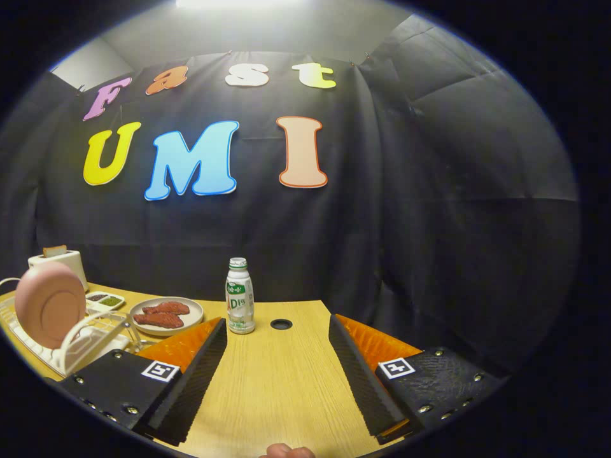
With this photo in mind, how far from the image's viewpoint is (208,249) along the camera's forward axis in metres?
0.57

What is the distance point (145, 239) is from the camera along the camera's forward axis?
1.760 feet

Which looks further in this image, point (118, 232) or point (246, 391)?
point (118, 232)

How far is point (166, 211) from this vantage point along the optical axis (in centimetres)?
55.2

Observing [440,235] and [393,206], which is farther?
[393,206]

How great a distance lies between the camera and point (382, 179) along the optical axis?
0.69m

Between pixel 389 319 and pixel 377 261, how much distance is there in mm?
244

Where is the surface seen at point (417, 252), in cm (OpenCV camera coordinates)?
(34.4, 7.8, 56.6)

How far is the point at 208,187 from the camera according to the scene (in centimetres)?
56.8

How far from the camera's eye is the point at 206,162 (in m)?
0.57

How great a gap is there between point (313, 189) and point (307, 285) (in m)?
0.35

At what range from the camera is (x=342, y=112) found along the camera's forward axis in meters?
0.67

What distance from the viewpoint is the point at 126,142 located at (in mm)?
510

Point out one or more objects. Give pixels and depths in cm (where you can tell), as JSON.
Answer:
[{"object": "white toaster", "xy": [66, 259]}, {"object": "pink plate", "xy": [50, 303]}, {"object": "wooden table", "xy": [273, 382], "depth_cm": 23.7}, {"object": "white wire dish rack", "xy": [88, 337]}, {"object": "green label", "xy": [240, 296], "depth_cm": 37.7}, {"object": "small sauce dish", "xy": [105, 299]}]

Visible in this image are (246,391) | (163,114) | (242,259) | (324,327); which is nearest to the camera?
(246,391)

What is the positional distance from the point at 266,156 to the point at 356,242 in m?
0.43

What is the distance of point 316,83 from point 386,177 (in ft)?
1.72

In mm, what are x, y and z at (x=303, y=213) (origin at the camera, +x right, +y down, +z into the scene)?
(-4, -55, 634)
